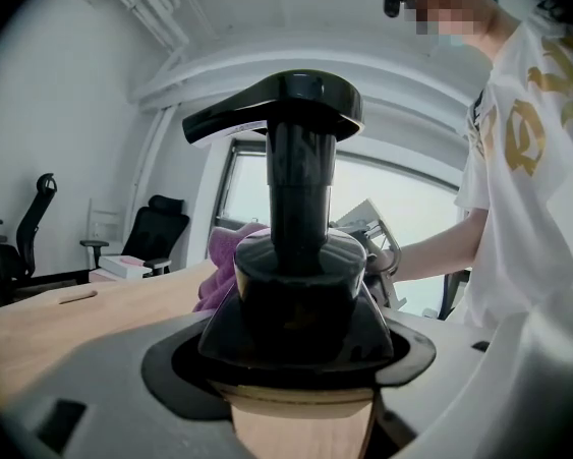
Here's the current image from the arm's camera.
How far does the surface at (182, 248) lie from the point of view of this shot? ~1.2 m.
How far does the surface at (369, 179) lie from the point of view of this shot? ~1.3 m.
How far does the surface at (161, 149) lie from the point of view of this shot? ~1.3 m.
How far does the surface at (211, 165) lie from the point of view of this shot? ~1.3 m.
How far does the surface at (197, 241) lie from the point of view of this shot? ~1.3 m.
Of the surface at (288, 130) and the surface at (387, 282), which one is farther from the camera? The surface at (387, 282).
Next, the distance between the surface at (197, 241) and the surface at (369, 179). ~1.7 m.
